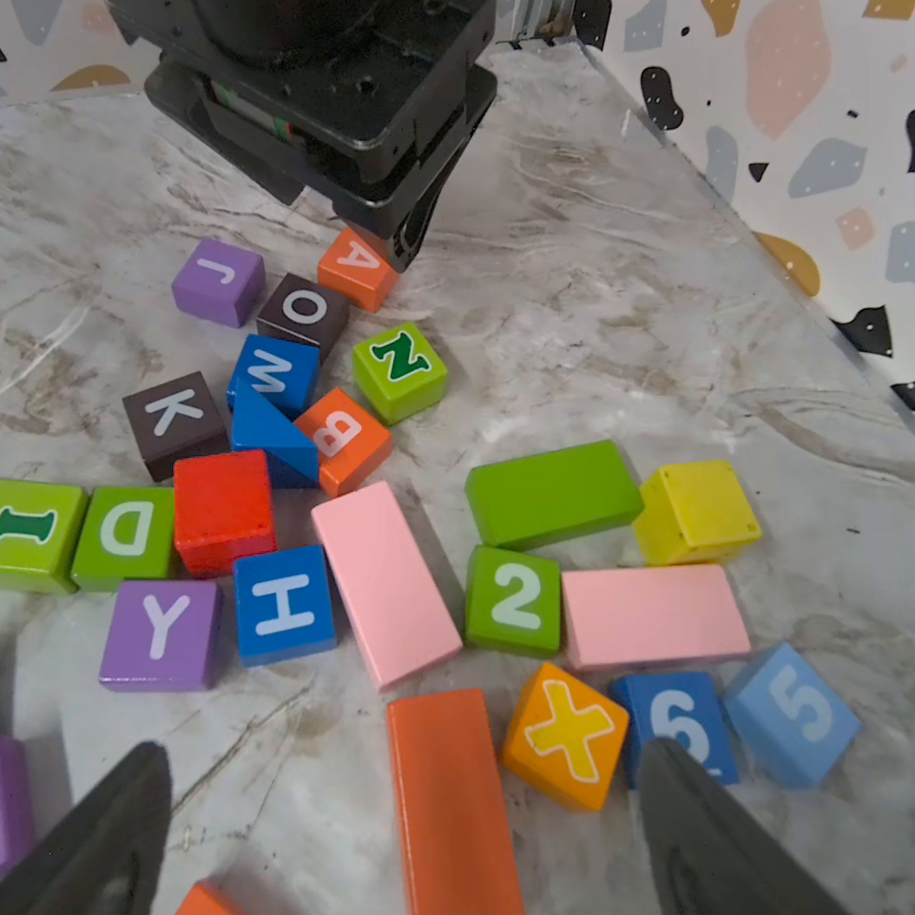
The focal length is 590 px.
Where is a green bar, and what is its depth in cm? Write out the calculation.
Pixel: (567, 494)
Edges: (473, 514), (633, 478)
Span in pixels = √((633 − 473)² + (514 − 478)²) = 164 px
Physical span ≈ 6.4 cm
Depth = focal length × physical span / span in pixels = 590 × 6.4 / 164 = 23.0 cm
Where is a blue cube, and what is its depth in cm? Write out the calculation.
Pixel: (798, 726)
Edges: (754, 752), (825, 684)
Span in pixels = √((825 − 754)² + (752 − 684)²) = 98 px
Physical span ≈ 3.2 cm
Depth = focal length × physical span / span in pixels = 590 × 3.2 / 98 = 19.3 cm
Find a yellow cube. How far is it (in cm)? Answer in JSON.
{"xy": [700, 523], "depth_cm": 19.9}
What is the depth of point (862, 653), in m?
0.21
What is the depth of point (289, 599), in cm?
18.5
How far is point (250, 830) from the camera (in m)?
0.17
